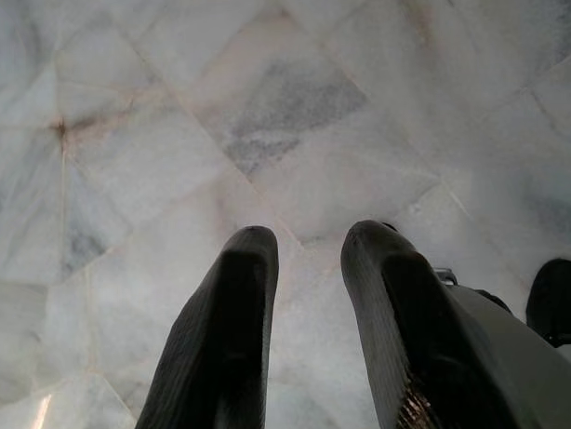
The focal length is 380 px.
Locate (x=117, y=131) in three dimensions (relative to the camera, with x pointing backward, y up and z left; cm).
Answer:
(-76.3, 16.8, 34.1)

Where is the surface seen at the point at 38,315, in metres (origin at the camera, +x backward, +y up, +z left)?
(-0.802, -0.215, 0.529)

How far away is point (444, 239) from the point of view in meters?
0.632

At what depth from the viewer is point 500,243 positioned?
61.7 centimetres

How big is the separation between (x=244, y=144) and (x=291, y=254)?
0.724ft

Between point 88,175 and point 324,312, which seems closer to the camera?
point 324,312

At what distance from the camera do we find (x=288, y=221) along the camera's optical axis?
683 millimetres

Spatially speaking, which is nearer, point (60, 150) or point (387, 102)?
point (387, 102)

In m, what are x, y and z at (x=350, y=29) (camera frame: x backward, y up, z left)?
(-0.666, 0.328, -0.114)

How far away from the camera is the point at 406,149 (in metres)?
0.645

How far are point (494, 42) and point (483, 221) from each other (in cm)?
29.8

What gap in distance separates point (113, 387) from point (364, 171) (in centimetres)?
65.4

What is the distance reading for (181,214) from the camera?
726 mm

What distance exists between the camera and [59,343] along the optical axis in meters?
0.790

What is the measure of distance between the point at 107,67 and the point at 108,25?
0.307ft

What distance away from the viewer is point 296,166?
681mm

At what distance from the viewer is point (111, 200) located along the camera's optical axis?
29.96 inches

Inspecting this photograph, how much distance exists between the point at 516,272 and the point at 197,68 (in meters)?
0.672

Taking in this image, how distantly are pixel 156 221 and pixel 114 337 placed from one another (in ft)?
0.837

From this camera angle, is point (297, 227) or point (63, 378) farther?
point (63, 378)

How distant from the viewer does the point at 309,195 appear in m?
0.676
